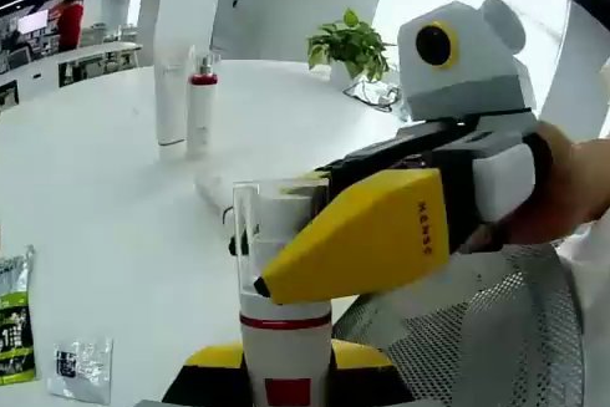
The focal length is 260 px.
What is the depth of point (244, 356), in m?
0.09
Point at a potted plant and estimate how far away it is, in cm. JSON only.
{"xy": [352, 41], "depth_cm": 90.1}
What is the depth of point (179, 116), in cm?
33.3
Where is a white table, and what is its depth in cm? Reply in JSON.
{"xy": [86, 193], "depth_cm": 28.3}
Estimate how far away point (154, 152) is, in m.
0.38
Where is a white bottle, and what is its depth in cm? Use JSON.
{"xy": [284, 383], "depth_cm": 7.7}
